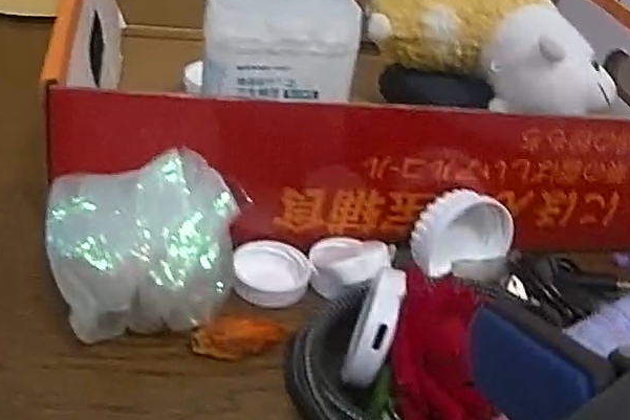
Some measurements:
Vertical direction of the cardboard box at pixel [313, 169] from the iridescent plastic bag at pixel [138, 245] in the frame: up
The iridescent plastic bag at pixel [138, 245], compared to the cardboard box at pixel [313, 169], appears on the left side in the image.
